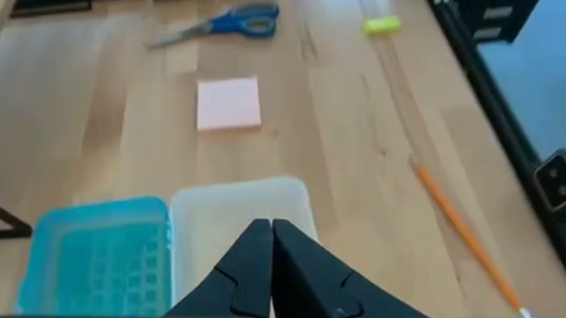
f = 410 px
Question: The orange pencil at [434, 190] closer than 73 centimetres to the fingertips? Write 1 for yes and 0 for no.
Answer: 1

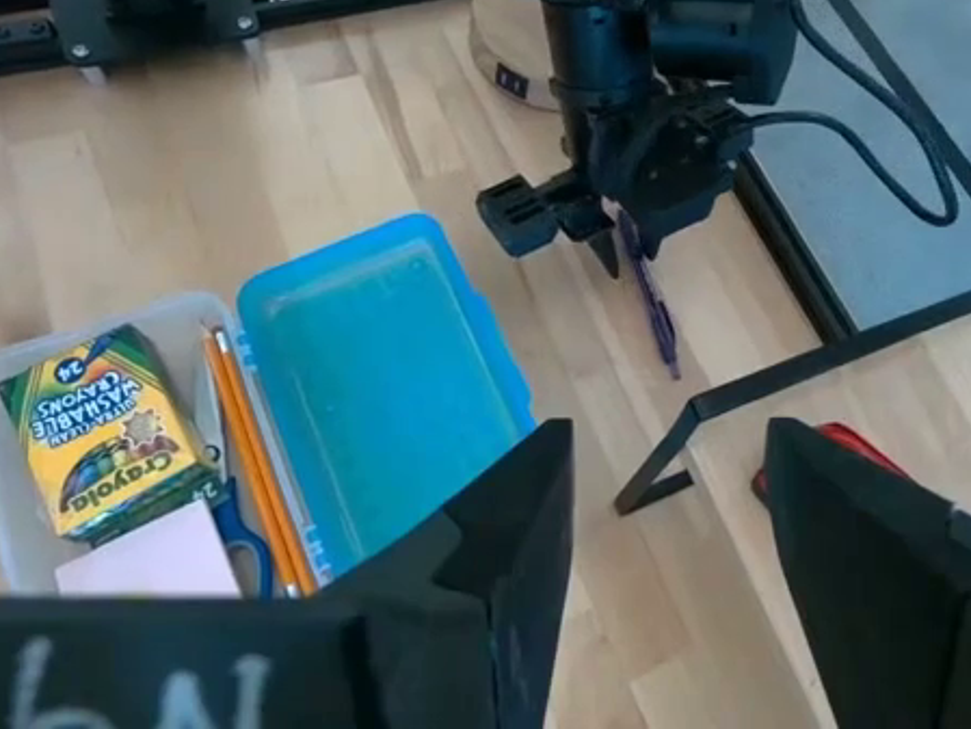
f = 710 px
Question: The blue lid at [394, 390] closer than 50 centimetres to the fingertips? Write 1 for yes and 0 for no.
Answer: 1

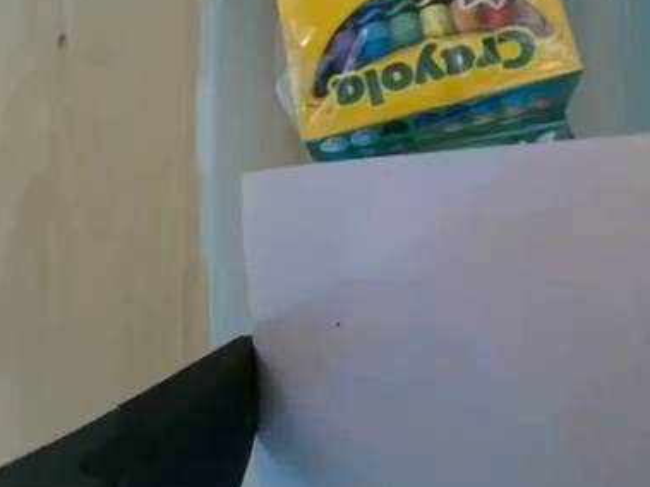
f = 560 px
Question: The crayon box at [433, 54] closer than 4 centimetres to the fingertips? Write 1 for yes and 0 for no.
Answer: 0

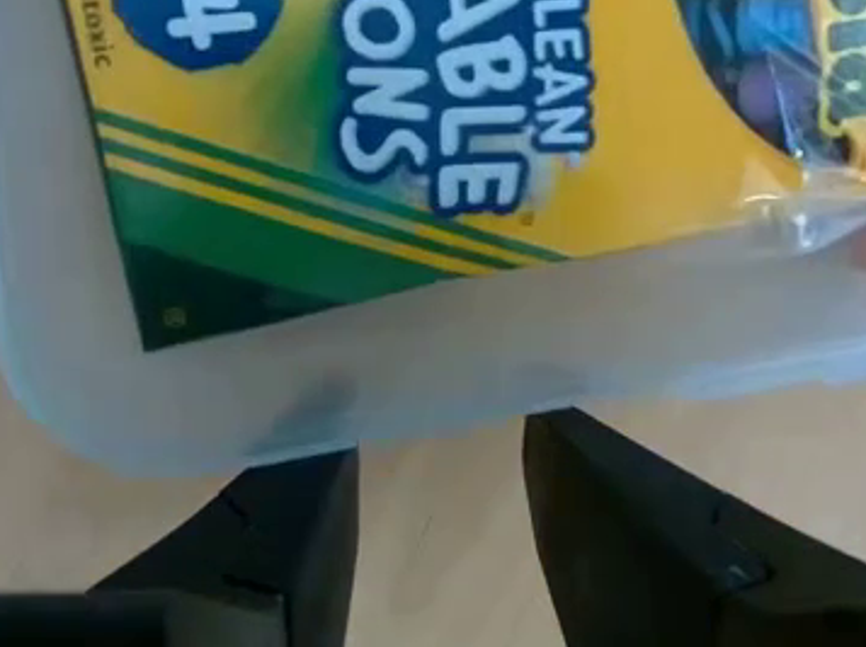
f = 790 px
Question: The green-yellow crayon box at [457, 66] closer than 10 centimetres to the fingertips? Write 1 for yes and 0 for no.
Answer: 1

